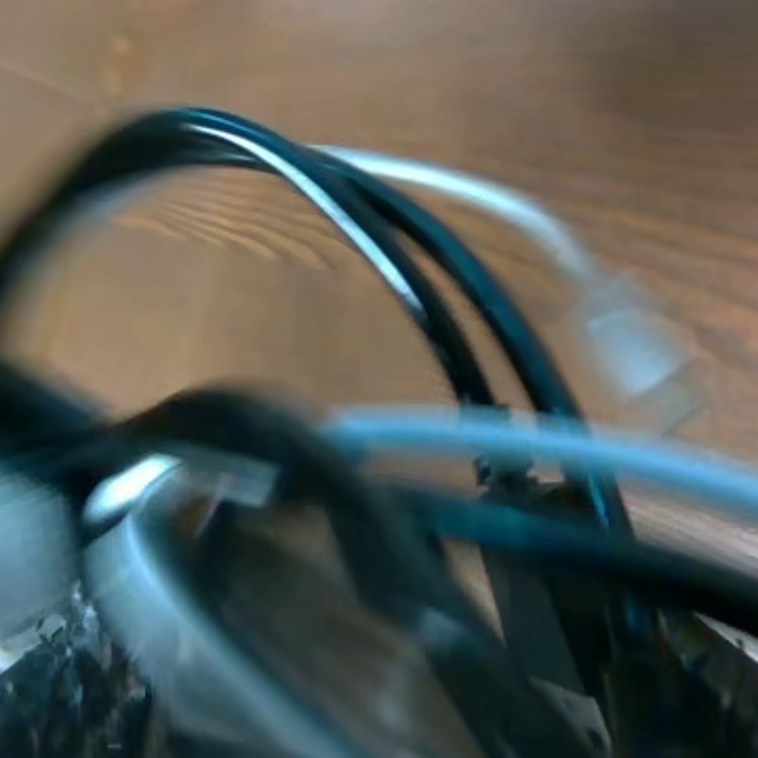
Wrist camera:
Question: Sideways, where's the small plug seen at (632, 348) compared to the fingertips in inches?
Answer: 4.5 in right.

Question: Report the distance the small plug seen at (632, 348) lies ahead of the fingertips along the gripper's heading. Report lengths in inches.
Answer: 7.5 in.

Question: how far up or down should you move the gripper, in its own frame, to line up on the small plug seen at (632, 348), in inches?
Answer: 1.4 in down.

